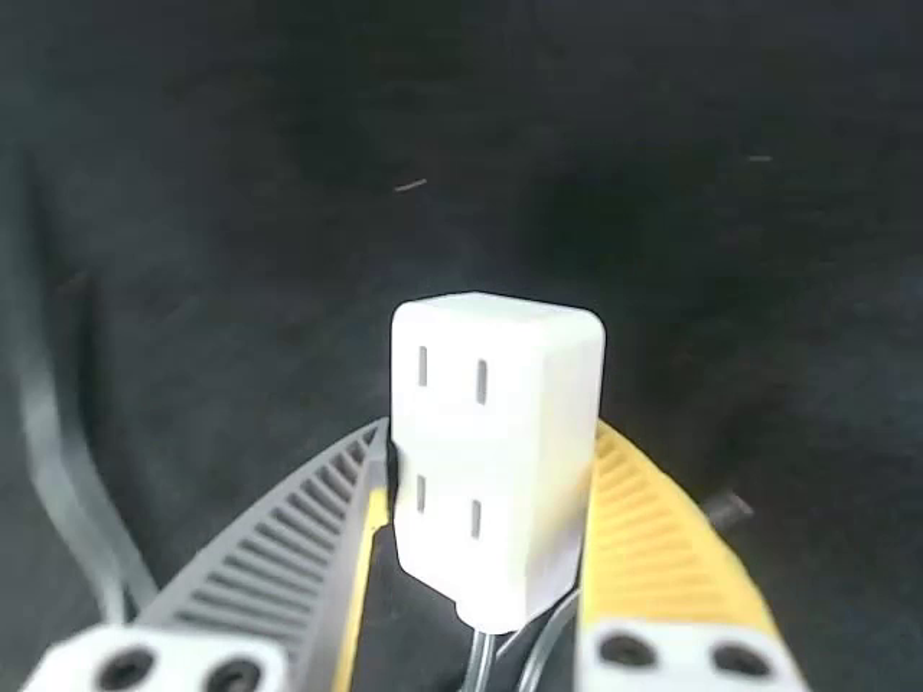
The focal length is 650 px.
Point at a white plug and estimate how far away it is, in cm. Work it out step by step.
Pixel: (495, 374)
Opposite edges: (498, 297), (498, 633)
Size in pixels = 633 − 297 = 336 px
Actual size ≈ 6.1 cm
Depth = focal length × actual size ÷ size in pixels = 650 × 6.1 ÷ 336 = 11.8 cm
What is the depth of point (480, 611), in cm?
11.7
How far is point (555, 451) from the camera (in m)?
0.117
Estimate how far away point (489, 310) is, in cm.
11.9
